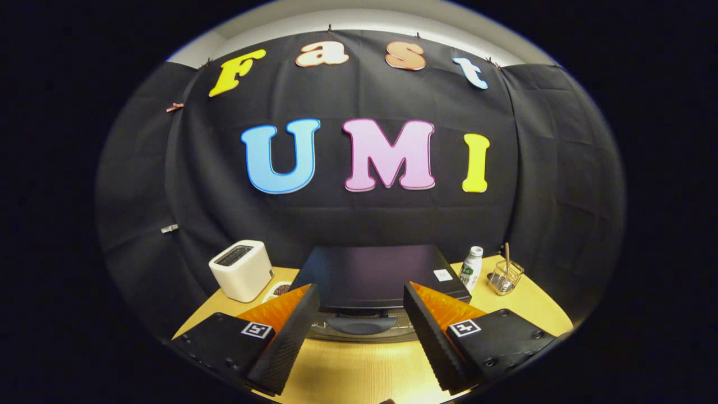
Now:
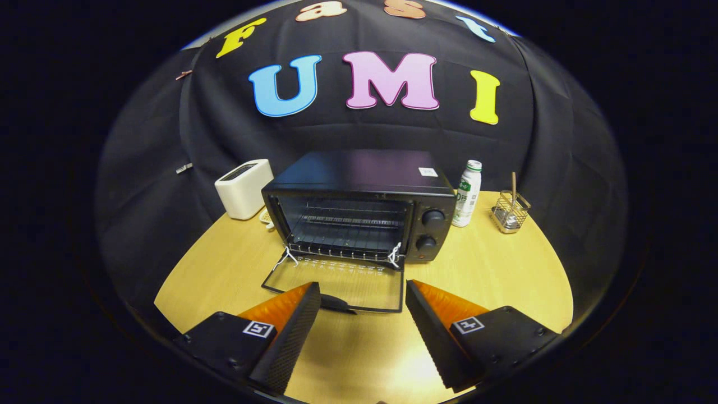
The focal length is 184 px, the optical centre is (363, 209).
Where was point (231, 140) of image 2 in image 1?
[221, 211]
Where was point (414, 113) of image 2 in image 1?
[411, 193]
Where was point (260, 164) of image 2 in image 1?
[257, 249]
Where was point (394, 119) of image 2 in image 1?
[391, 201]
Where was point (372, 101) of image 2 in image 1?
[371, 182]
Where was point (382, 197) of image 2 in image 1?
hidden
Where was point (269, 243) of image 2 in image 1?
hidden
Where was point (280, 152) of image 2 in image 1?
[276, 236]
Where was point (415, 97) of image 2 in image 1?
[412, 175]
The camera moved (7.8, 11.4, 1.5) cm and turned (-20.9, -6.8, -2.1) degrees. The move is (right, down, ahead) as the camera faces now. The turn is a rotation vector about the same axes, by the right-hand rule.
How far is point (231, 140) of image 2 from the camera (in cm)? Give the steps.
Same point in image 1: (221, 211)
Lens distortion: too large to triangulate
Depth by eye ≈ 60.5 cm
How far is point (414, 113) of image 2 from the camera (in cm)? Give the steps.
Same point in image 1: (411, 193)
Lens distortion: too large to triangulate
Depth by eye ≈ 59.2 cm
